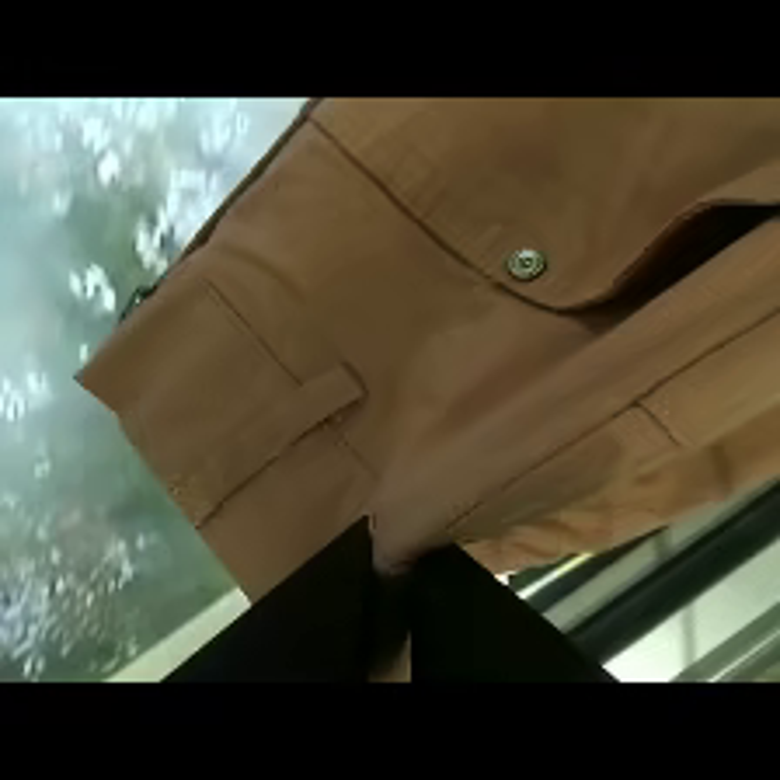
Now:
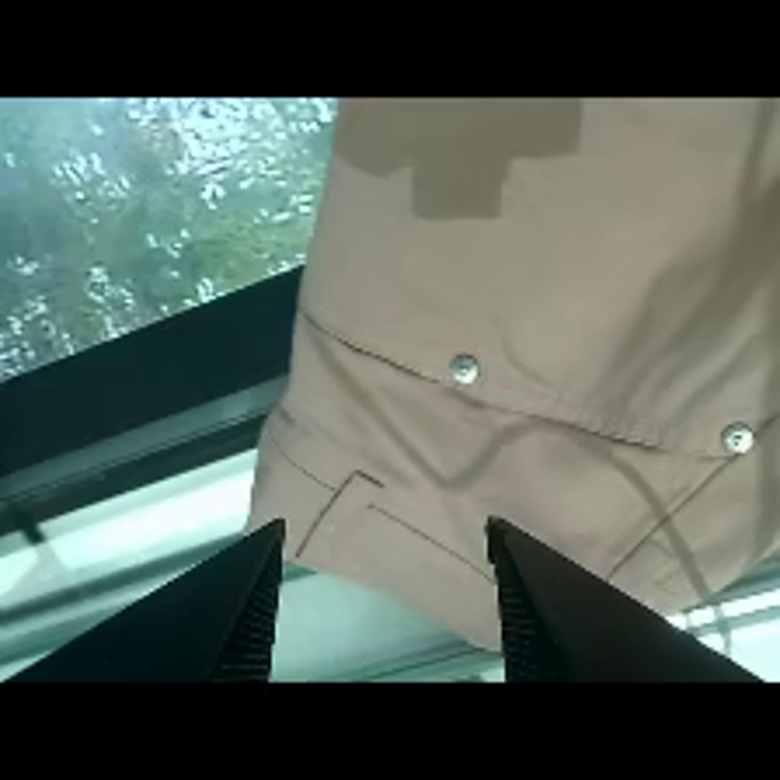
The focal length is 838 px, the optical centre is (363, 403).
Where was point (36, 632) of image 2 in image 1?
out of view
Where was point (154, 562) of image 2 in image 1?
out of view
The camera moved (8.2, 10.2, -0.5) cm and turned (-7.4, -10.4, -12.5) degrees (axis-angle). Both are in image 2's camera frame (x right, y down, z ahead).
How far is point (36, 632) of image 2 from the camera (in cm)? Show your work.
In image 1: out of view, so can't triangulate
Depth ≈ 38.8 cm
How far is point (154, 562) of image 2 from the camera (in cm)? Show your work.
In image 1: out of view, so can't triangulate
Depth ≈ 36.2 cm
